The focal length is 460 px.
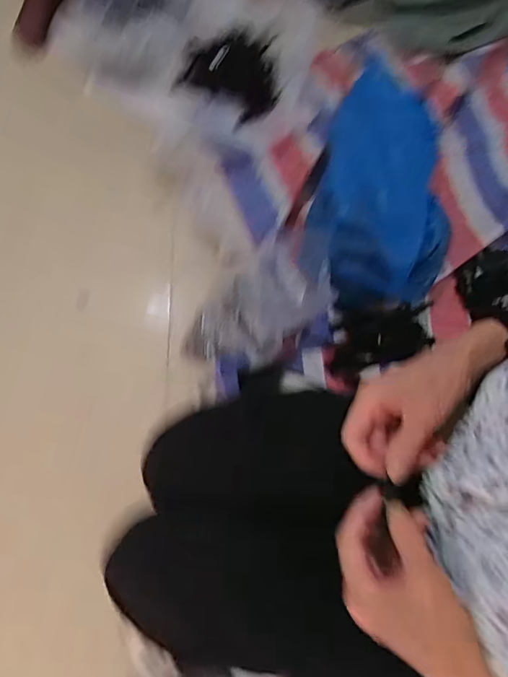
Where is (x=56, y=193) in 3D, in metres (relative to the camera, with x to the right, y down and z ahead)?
(-0.449, -0.329, 1.043)

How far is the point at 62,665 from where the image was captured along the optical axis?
0.780 m

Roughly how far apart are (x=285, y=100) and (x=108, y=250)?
1.892 feet

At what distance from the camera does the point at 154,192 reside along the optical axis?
1055 mm

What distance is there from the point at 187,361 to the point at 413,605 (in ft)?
2.065

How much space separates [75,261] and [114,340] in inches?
12.88

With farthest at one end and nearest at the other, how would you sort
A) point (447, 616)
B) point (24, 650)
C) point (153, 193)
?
point (153, 193) → point (24, 650) → point (447, 616)

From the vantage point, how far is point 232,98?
1.140 metres

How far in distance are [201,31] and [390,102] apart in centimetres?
73.2

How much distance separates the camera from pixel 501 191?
1.020 m

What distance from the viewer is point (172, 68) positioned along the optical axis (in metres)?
1.033

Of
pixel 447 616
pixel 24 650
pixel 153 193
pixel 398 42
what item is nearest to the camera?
pixel 447 616

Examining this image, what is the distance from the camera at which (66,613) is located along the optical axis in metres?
0.840

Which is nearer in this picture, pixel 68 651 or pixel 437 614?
pixel 437 614

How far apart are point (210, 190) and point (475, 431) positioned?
2.757 ft

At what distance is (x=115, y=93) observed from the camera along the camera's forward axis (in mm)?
1083

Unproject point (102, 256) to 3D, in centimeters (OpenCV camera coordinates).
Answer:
(-38.8, -21.0, 117.7)

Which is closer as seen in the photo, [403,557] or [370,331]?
[403,557]

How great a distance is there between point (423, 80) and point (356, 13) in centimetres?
37.9

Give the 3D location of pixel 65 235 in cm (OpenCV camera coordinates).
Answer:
(-46.3, -25.2, 112.3)

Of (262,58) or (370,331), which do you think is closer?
(370,331)

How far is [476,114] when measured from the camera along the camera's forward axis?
1.087m

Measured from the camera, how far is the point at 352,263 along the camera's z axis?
84.7 cm
